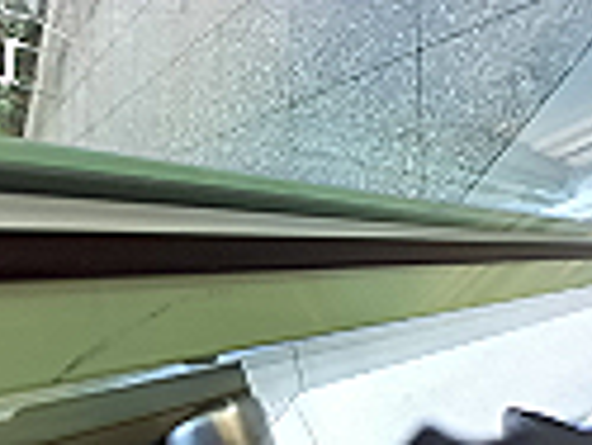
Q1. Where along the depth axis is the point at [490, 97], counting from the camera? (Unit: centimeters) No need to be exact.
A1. approximately 106 centimeters

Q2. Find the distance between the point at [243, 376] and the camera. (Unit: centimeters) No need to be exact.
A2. approximately 17 centimeters

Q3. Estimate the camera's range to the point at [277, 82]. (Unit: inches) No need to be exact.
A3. approximately 64 inches

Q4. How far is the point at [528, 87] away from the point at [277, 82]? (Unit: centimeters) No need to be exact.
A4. approximately 91 centimeters

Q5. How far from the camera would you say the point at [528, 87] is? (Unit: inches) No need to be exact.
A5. approximately 39 inches

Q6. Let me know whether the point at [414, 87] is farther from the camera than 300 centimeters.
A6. no

